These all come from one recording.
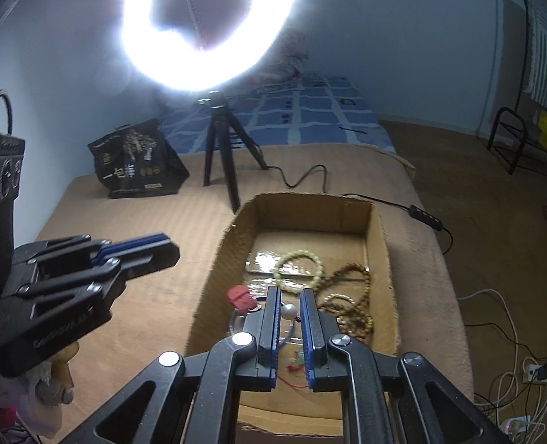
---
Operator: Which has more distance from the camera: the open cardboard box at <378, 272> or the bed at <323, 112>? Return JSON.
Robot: {"estimate": "bed"}
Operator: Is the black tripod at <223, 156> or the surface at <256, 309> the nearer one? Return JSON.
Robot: {"estimate": "surface at <256, 309>"}
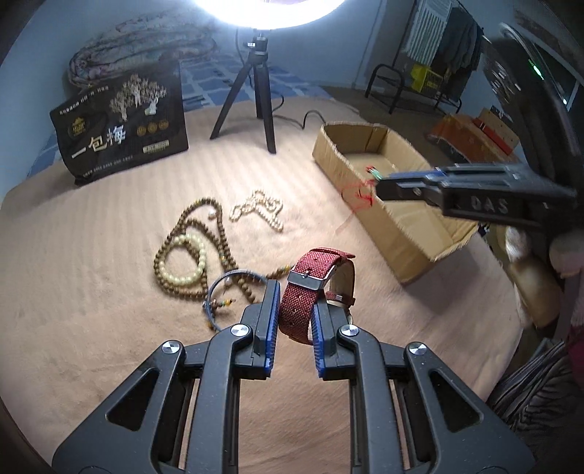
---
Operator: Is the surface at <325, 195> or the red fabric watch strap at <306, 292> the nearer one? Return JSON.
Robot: {"estimate": "red fabric watch strap at <306, 292>"}
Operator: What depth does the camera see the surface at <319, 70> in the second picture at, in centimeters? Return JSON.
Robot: {"estimate_cm": 156.9}
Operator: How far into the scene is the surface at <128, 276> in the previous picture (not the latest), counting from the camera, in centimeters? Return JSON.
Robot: {"estimate_cm": 11.6}
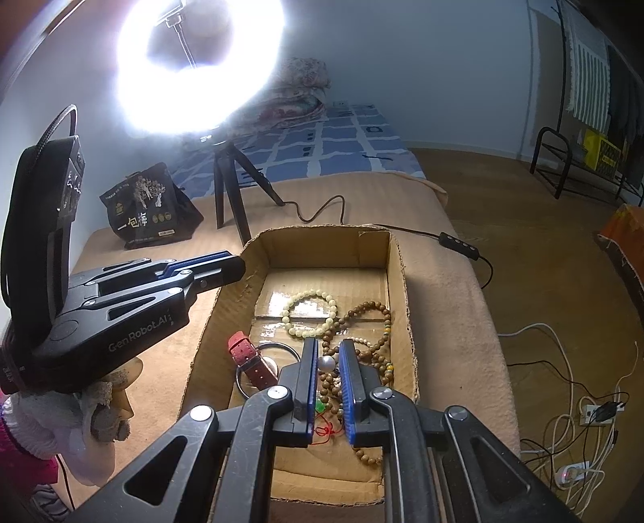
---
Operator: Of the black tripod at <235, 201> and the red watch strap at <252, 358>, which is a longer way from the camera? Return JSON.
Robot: {"estimate": "black tripod"}
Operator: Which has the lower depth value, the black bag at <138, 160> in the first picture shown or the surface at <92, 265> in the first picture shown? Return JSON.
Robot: {"estimate": "surface at <92, 265> in the first picture shown"}
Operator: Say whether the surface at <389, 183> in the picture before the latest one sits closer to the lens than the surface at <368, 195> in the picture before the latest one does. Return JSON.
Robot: {"estimate": true}
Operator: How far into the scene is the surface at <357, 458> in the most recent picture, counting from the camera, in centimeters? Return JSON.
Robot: {"estimate_cm": 16.7}
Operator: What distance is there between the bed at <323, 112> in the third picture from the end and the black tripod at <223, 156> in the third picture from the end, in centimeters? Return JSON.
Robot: {"estimate_cm": 52.5}
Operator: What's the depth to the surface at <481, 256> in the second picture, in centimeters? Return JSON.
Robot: {"estimate_cm": 31.1}
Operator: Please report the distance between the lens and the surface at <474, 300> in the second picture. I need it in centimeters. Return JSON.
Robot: {"estimate_cm": 25.3}
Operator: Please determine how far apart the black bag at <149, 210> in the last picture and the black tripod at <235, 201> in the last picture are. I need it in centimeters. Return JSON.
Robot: {"estimate_cm": 22.7}
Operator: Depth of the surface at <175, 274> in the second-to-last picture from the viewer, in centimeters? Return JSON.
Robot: {"estimate_cm": 21.4}
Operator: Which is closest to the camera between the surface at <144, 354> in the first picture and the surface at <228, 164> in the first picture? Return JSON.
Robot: {"estimate": "surface at <144, 354> in the first picture"}
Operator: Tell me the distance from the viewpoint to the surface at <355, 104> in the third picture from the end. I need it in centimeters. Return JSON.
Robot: {"estimate_cm": 79.2}
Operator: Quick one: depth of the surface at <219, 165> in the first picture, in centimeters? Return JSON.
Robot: {"estimate_cm": 51.1}
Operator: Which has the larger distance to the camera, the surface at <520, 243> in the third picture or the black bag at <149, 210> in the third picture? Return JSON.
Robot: {"estimate": "surface at <520, 243> in the third picture"}
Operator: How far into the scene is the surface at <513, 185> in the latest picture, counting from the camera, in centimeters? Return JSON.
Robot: {"estimate_cm": 102.9}
